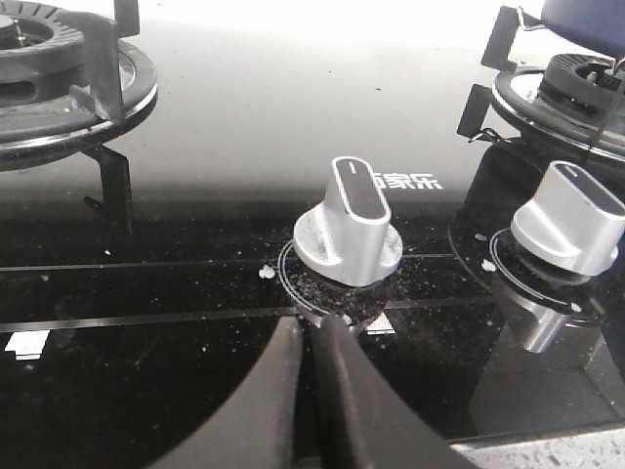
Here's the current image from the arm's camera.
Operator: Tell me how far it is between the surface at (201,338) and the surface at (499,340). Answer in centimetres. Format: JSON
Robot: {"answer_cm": 10.6}
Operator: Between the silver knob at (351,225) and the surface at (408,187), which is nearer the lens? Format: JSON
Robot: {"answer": "silver knob at (351,225)"}
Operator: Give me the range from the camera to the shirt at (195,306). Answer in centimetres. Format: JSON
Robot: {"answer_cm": null}
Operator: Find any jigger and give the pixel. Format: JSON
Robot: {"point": null}
